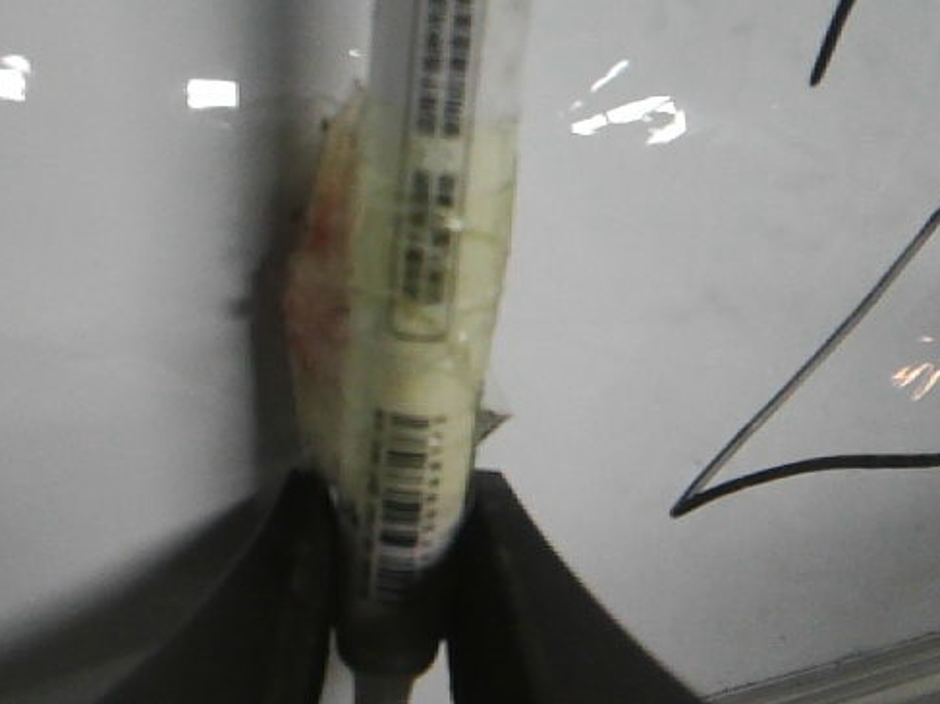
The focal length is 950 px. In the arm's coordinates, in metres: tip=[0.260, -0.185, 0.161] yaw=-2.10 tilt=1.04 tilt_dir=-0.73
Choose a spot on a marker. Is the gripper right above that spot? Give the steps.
Marker: at (427, 330)
Going straight down, the gripper lands at: (395, 540)
Error right in the image ≈ -0.012 m, ignoring height (the point only appears right of the landing spot because of the viewpoint)
Error up in the image ≈ 0.005 m
Image right, in the arm's axes = (cos(yaw), sin(yaw)) = (cos(-2.10), sin(-2.10)) = (-0.505, -0.863)
Image up, in the arm's axes = (-sin(yaw), cos(yaw)) = (0.863, -0.505)
Move = error right * image right + error up * image up = -0.012 * (-0.505, -0.863) + 0.005 * (0.863, -0.505) = (0.010, 0.008) m
New position = tip + move = (0.260, -0.185) + (0.010, 0.008) = (0.270, -0.177) m
Length of the move = sqrt(0.010^2 + 0.008^2) = 0.013 m
Lined up (within 0.02 m)? 0.013 < 0.02, so yes
